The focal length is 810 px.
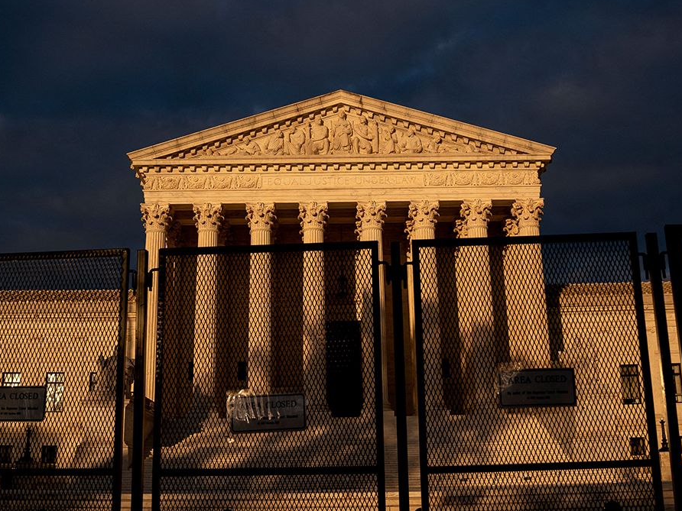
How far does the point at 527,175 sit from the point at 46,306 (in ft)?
108

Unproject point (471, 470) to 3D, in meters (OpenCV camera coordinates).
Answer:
(1.23, 2.02, 7.77)

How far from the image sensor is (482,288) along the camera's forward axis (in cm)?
880

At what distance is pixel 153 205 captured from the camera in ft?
127

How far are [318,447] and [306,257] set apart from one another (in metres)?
18.2

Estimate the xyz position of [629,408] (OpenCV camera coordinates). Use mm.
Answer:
(13550, 7144, 38456)

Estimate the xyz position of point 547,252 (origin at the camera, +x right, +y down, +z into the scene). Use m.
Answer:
(2.15, -0.04, 8.46)

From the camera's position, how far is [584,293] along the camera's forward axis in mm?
14061

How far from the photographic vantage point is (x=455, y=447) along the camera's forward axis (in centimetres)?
2197

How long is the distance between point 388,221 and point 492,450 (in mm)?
34901

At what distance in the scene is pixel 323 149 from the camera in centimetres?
3967

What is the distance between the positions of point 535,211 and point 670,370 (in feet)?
107

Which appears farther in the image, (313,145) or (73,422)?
(313,145)

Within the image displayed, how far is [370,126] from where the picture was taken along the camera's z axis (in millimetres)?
40179

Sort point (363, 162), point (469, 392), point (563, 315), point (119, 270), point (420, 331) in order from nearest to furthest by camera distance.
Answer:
point (420, 331) < point (119, 270) < point (563, 315) < point (469, 392) < point (363, 162)

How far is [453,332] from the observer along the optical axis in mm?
37919

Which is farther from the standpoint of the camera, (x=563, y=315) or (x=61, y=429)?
(x=563, y=315)

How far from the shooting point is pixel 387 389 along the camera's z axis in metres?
34.4

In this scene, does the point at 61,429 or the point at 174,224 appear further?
the point at 174,224

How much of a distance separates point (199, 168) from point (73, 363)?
31.0m

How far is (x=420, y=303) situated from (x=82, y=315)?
3.78m

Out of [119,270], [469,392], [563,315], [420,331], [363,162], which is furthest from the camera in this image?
[363,162]

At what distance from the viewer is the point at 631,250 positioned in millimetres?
8248
